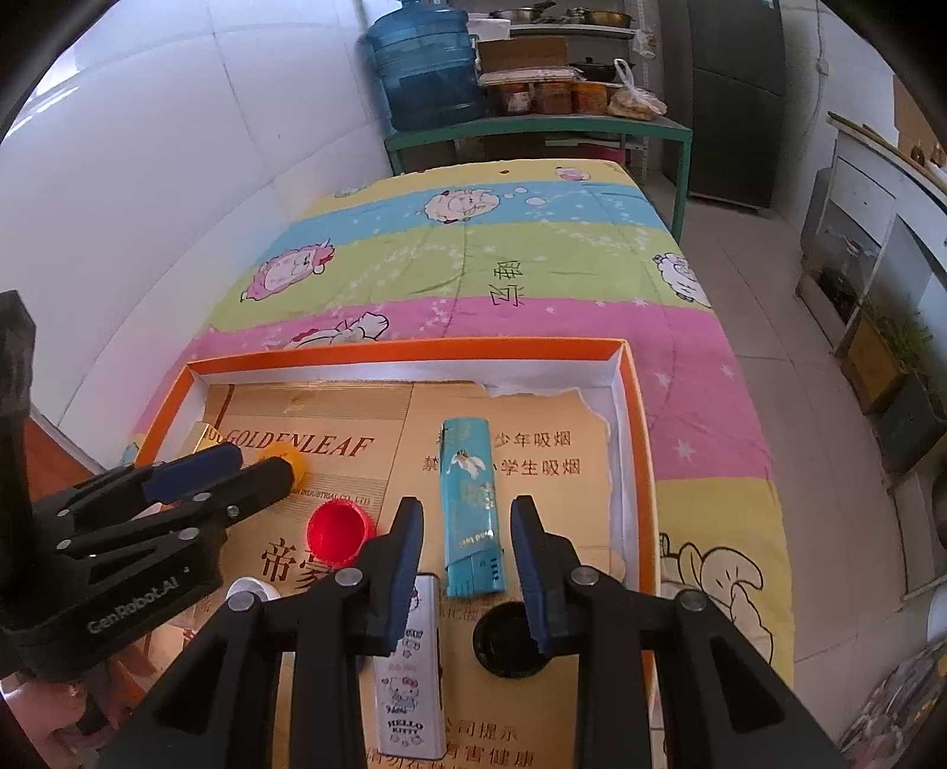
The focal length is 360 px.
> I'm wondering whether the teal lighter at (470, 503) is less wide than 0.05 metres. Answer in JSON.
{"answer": true}
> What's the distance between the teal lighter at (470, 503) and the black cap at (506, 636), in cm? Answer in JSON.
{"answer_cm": 5.5}
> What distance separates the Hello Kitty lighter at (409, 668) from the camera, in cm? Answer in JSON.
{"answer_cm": 10.8}
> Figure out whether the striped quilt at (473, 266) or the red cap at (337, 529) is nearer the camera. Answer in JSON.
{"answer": "red cap"}
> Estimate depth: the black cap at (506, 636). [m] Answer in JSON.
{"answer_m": 0.112}
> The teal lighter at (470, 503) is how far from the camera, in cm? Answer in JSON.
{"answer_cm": 14.4}
